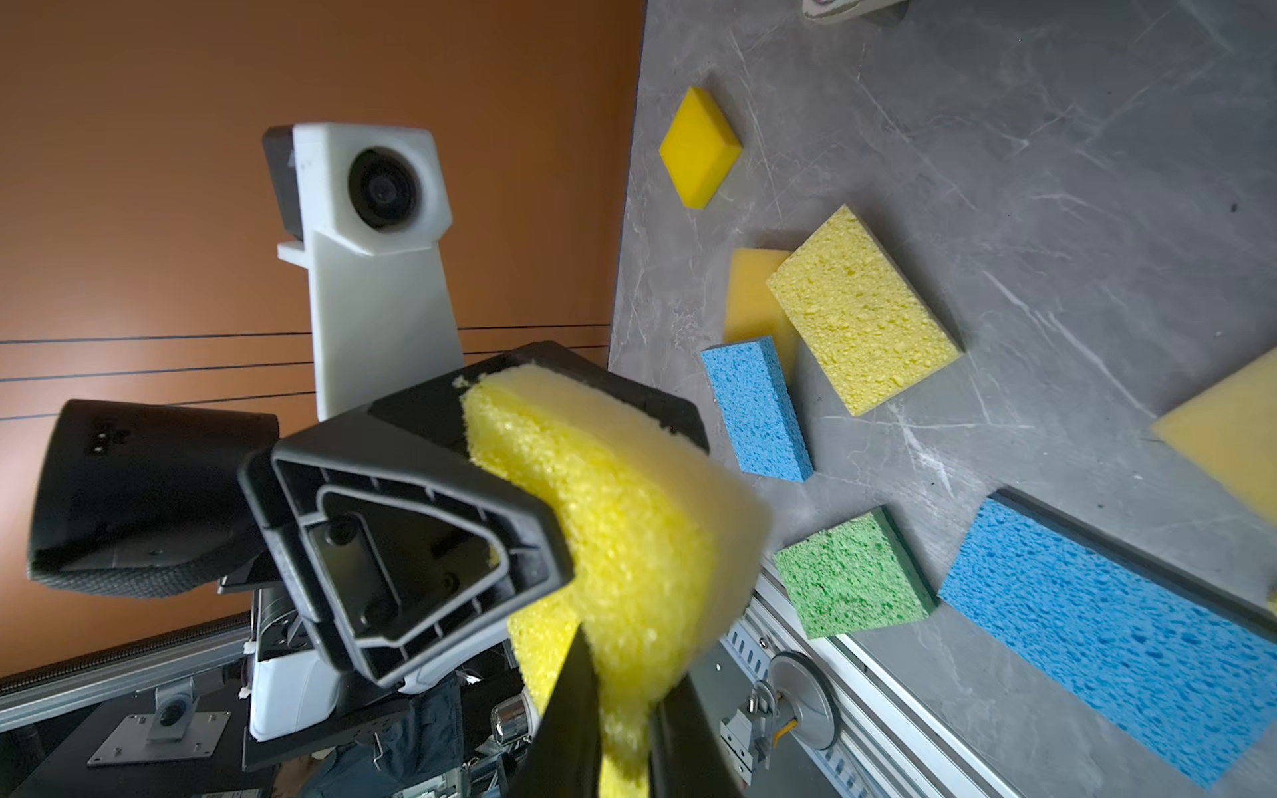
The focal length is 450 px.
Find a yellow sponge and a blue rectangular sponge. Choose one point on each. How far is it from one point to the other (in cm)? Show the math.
Yellow sponge: pixel (880, 344), depth ~ 30.8 cm
Blue rectangular sponge: pixel (742, 367), depth ~ 38.6 cm
Difference in the image plane ~ 7.6 cm
Depth difference = 38.6 - 30.8 = 7.8 cm
Straight-line distance = sqrt(difference in the image plane**2 + depth difference**2) = sqrt(7.6**2 + 7.8**2) = 10.9 cm
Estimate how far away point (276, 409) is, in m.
0.552
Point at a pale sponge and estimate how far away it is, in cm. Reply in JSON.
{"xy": [543, 427], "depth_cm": 9.0}
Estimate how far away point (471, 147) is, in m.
0.554
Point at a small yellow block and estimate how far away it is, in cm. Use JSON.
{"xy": [698, 147], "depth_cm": 44.2}
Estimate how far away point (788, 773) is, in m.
0.440
